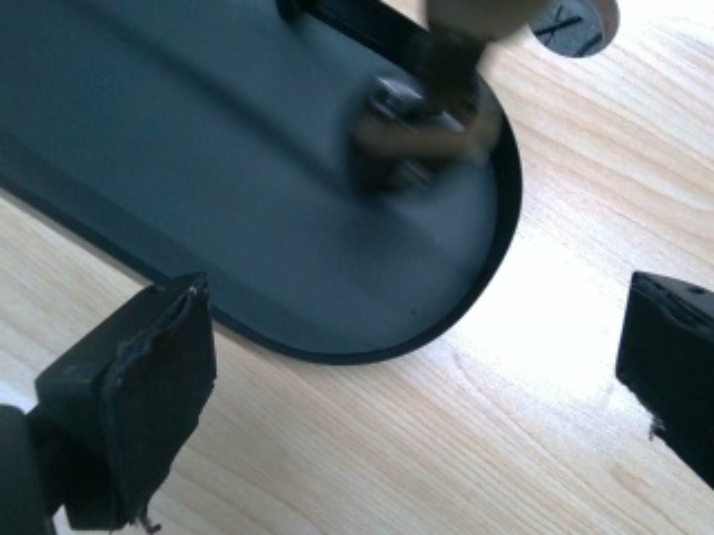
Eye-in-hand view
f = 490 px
Q1. What's the distance from my viewpoint to the matt black oval tray @ (x=123, y=134) in cm?
A1. roughly 23.5 cm

Q2. How far away from the viewer does the point at (x=612, y=446) sit in cm?
A2. roughly 22.3 cm

Q3. Now find how far the point at (x=451, y=212) is from the matt black oval tray @ (x=123, y=134). Measure in cm.
A3. roughly 16.1 cm

Q4. How far is the point at (x=587, y=39) from the point at (x=346, y=208) in cm?
A4. roughly 15.5 cm

Q5. I need to know if the point at (x=451, y=212) is closer than 38 cm to the camera. (yes/no)
A5. yes

